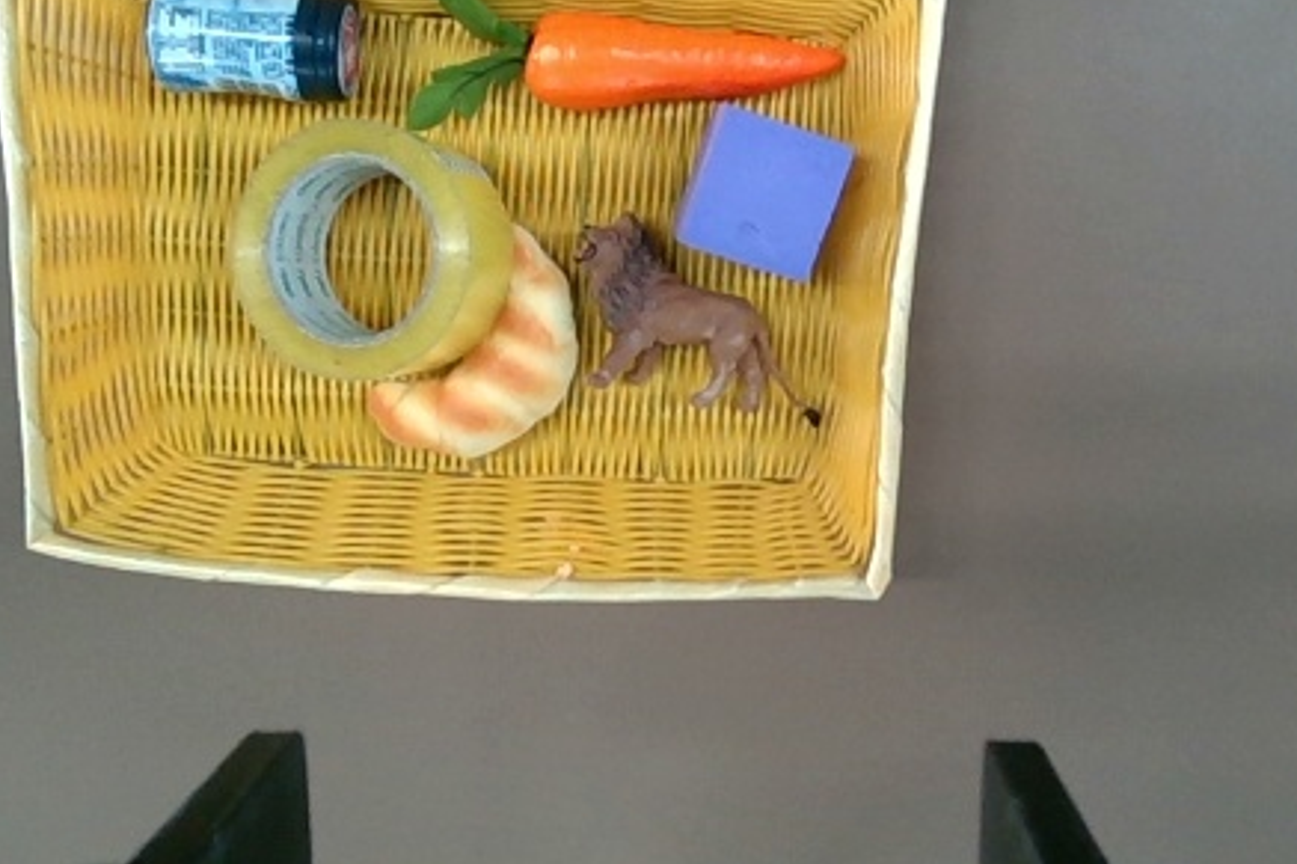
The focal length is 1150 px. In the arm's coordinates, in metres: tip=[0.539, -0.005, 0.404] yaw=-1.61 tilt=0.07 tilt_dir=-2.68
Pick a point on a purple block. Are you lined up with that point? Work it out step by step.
Purple block: pixel (767, 182)
Going straight down, the gripper lands at: (670, 333)
Gap right in the picture ≈ 0.042 m
Gap up in the picture ≈ 0.070 m
Picture right, in the arm's axes = (cos(yaw), sin(yaw)) = (cos(-1.61), sin(-1.61)) = (-0.039, -0.999)
Picture up, in the arm's axes = (-sin(yaw), cos(yaw)) = (0.999, -0.039)
Move = gap right × picture right + gap up × picture up = 0.042 × (-0.039, -0.999) + 0.070 × (0.999, -0.039) = (0.068, -0.045) m
Target = tip + move = (0.539, -0.005) + (0.068, -0.045) = (0.607, -0.050) m
Distance to move = √(0.068² + (-0.045)²) = 0.082 m
Lined up (within 0.02 m)? 0.082 ≥ 0.02, so no
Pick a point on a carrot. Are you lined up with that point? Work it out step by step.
Carrot: pixel (583, 60)
Going straight down, the gripper lands at: (670, 333)
Gap right in the picture ≈ -0.037 m
Gap up in the picture ≈ 0.123 m
Picture right, in the arm's axes = (cos(yaw), sin(yaw)) = (cos(-1.61), sin(-1.61)) = (-0.039, -0.999)
Picture up, in the arm's axes = (-sin(yaw), cos(yaw)) = (0.999, -0.039)
Move = gap right × picture right + gap up × picture up = -0.037 × (-0.039, -0.999) + 0.123 × (0.999, -0.039) = (0.124, 0.032) m
Target = tip + move = (0.539, -0.005) + (0.124, 0.032) = (0.663, 0.027) m
Distance to move = √(0.124² + 0.032²) = 0.128 m
Lined up (within 0.02 m)? 0.128 ≥ 0.02, so no
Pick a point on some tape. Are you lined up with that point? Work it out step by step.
Tape: pixel (324, 164)
Going straight down, the gripper lands at: (670, 333)
Gap right in the picture ≈ -0.147 m
Gap up in the picture ≈ 0.079 m
Picture right, in the arm's axes = (cos(yaw), sin(yaw)) = (cos(-1.61), sin(-1.61)) = (-0.039, -0.999)
Picture up, in the arm's axes = (-sin(yaw), cos(yaw)) = (0.999, -0.039)
Move = gap right × picture right + gap up × picture up = -0.147 × (-0.039, -0.999) + 0.079 × (0.999, -0.039) = (0.085, 0.144) m
Target = tip + move = (0.539, -0.005) + (0.085, 0.144) = (0.624, 0.139) m
Distance to move = √(0.085² + 0.144²) = 0.167 m
Lined up (within 0.02 m)? 0.167 ≥ 0.02, so no
